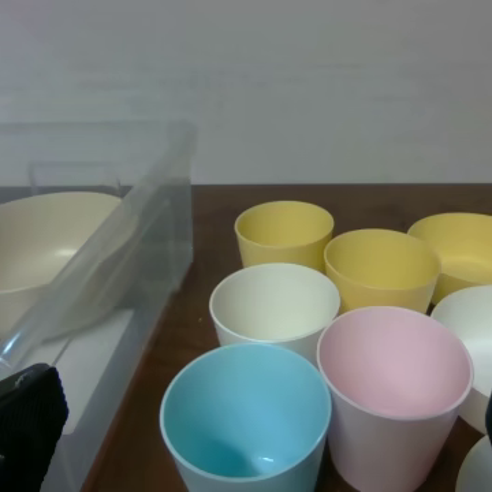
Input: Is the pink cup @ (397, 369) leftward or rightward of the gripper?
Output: right
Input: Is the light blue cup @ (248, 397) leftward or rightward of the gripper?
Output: left
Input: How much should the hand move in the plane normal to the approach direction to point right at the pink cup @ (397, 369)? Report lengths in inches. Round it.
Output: 3 right, 4 down
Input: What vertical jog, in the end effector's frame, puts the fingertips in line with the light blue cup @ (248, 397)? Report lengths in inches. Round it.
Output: 4 down
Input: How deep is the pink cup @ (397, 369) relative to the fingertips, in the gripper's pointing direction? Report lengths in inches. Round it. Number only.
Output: 5
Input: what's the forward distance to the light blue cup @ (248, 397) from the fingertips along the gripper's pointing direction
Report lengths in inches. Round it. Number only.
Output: 5
